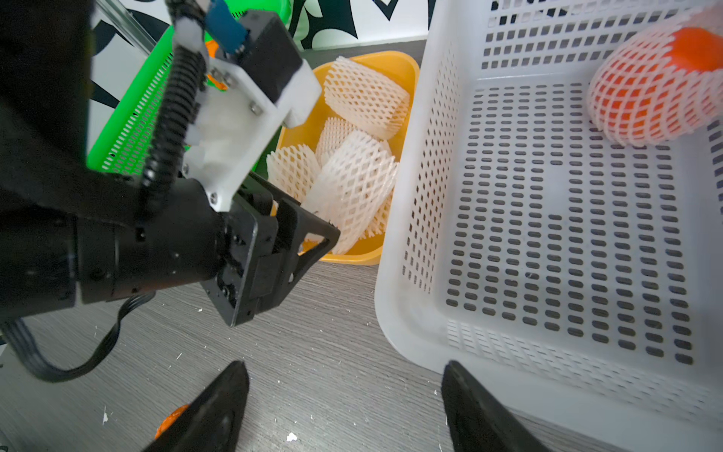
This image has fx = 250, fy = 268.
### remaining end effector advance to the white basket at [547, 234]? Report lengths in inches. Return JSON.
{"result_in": 6.0}

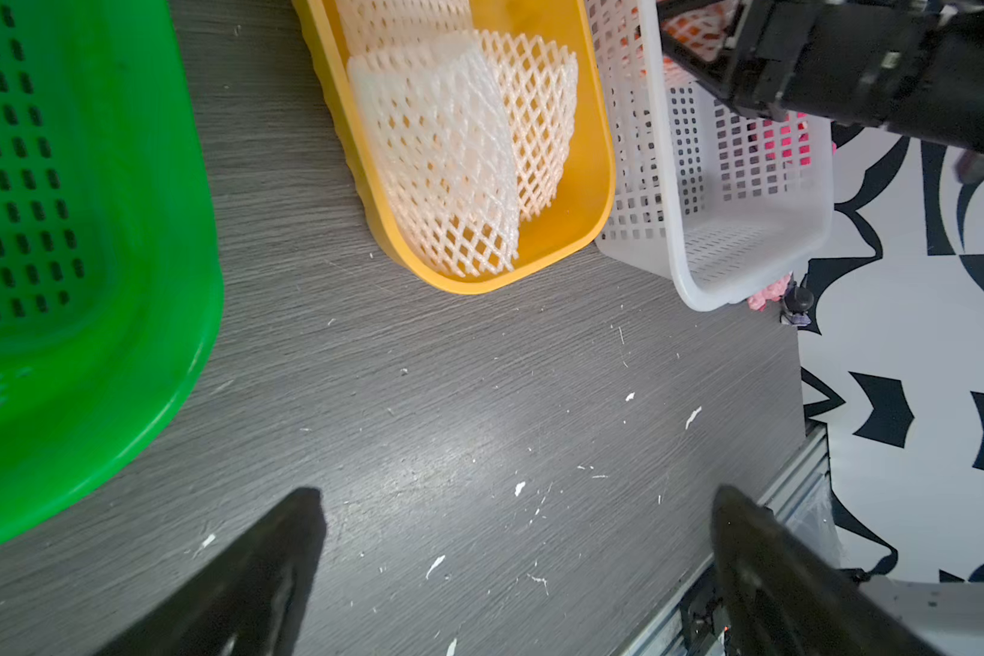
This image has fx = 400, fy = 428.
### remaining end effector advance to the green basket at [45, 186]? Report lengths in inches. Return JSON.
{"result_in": 4.0}

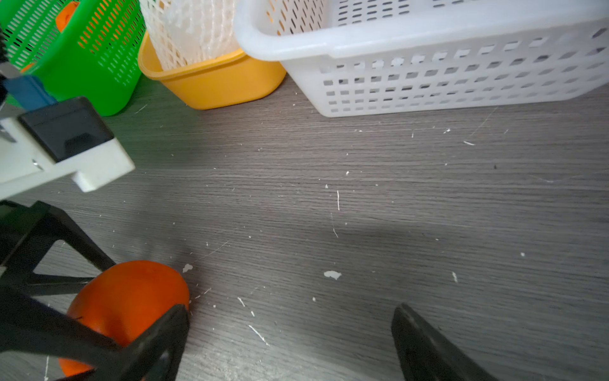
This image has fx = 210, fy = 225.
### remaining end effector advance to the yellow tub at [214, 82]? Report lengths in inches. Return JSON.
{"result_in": 6.8}

